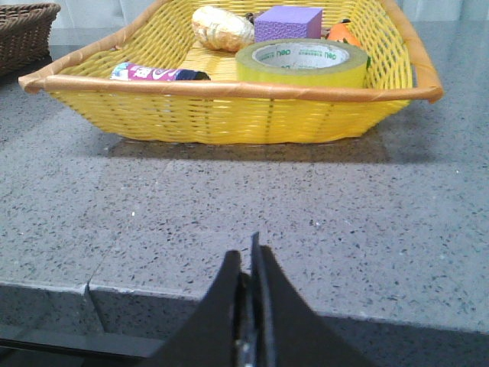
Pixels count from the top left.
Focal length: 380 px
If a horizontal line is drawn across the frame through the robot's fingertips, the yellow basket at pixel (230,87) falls above it.
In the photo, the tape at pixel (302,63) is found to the right of the gripper.
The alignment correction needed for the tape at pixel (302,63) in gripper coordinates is 0.053 meters right and 0.044 meters up.
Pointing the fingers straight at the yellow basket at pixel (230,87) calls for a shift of 0.012 meters left and 0.037 meters up.
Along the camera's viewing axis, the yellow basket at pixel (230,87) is 0.251 meters out.
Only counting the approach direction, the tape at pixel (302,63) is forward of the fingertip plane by 0.284 meters.
